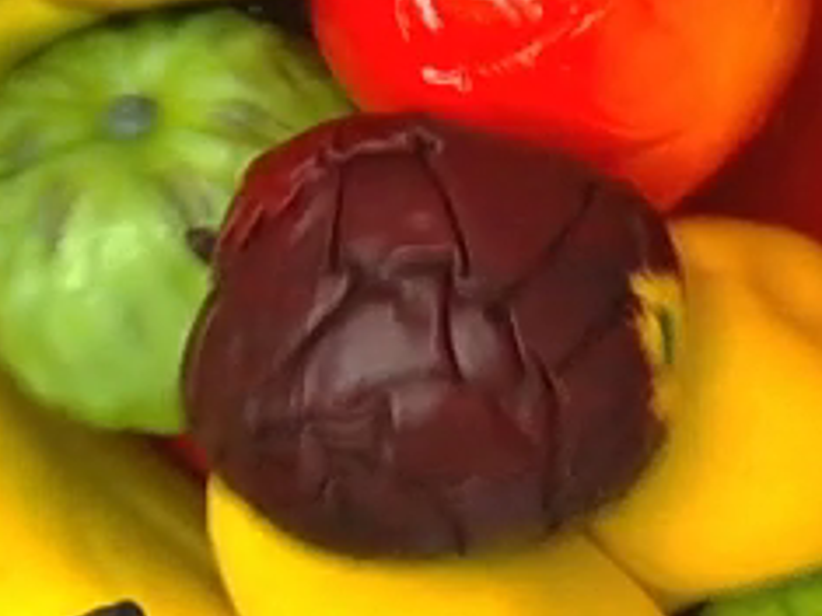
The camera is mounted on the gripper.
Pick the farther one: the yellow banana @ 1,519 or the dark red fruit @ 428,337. The yellow banana.
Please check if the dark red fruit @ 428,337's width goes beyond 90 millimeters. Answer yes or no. No.
